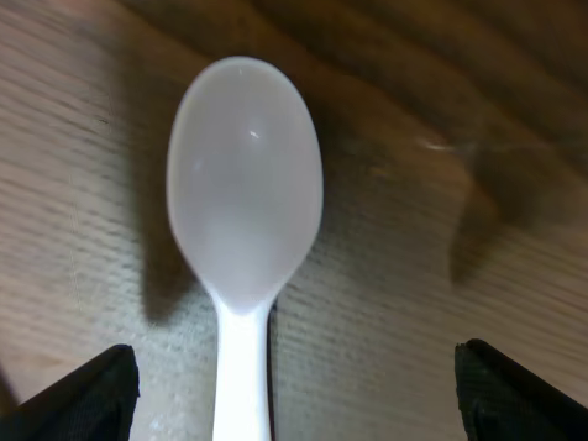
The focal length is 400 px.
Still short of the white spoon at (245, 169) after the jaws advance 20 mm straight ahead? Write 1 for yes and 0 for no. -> 0
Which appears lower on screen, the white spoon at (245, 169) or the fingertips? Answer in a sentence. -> The fingertips are lower in the image.
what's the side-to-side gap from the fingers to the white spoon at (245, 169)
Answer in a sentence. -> The left-right offset of the white spoon at (245, 169) with respect to the end effector is 13 mm to the left.
